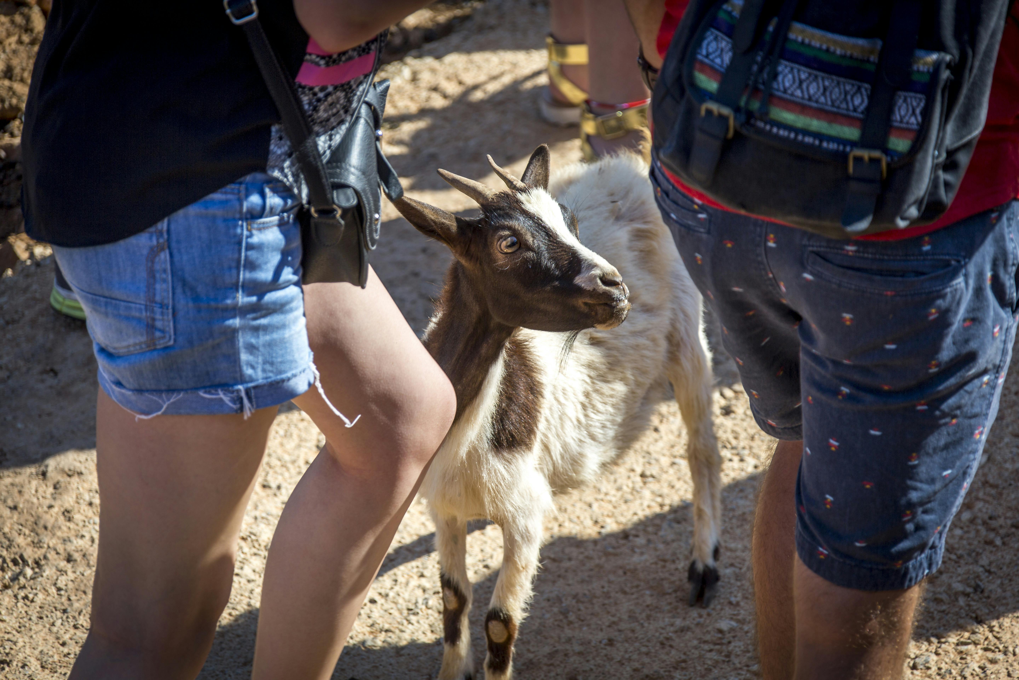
| the shorts pocket @ (886, 270) real-world length | 12.9 cm |
| the denim shorts @ (200, 305) camera range | 96.2 cm |
